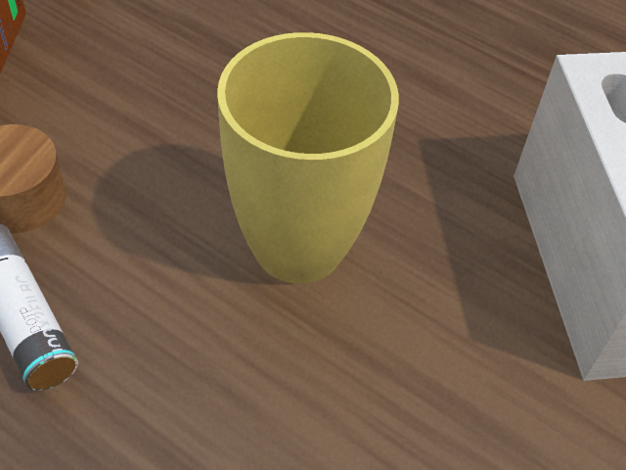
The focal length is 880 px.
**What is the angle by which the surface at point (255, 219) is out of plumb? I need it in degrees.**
Roughly 7 deg.

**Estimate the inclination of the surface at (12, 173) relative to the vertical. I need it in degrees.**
Roughly 90 deg.

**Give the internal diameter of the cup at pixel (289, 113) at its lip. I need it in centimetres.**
Roughly 5.3 centimeters.

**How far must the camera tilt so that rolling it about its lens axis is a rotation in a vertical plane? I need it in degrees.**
Roughly 53 deg.

